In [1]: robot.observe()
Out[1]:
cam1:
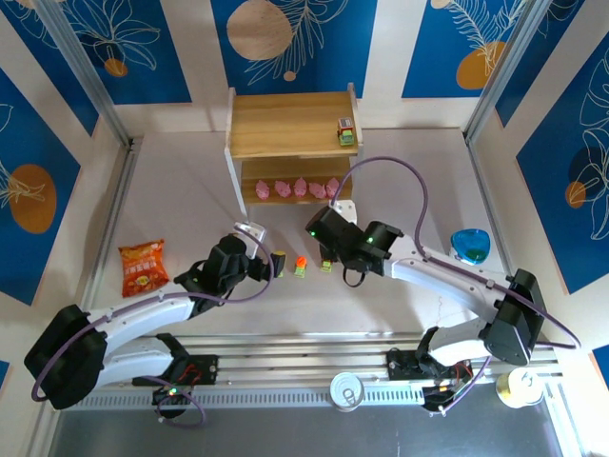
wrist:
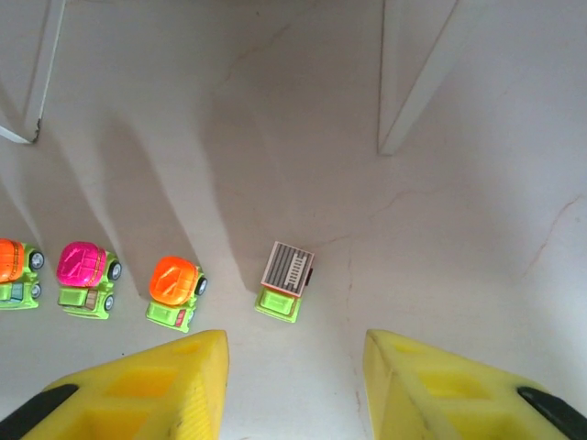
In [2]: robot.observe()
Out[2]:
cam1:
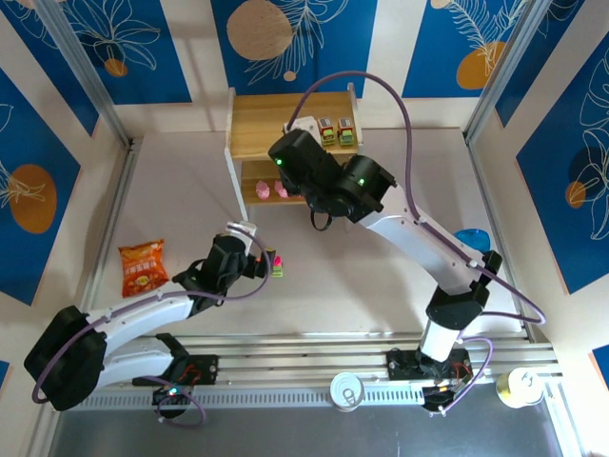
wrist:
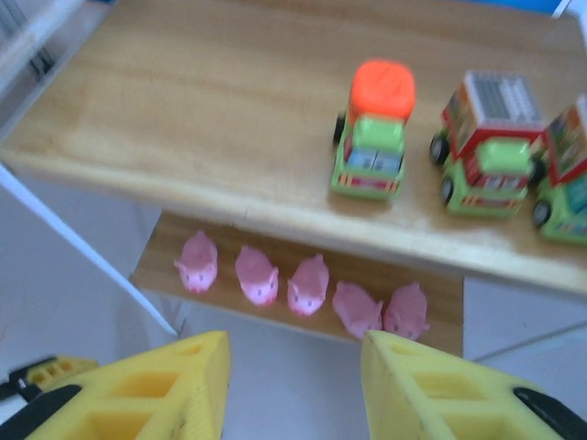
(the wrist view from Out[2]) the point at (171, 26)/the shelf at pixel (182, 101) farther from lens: The point at (171, 26)
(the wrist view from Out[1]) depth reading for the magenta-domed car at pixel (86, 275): 23 centimetres
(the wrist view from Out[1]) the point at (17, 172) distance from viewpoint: 28 centimetres
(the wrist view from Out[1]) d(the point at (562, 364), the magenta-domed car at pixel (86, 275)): 32 centimetres
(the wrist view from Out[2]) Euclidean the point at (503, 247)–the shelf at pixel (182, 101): 16 centimetres
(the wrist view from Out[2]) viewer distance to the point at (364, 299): 29 centimetres
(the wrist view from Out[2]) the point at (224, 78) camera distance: 19 centimetres
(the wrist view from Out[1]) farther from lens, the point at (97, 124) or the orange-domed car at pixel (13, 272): The point at (97, 124)
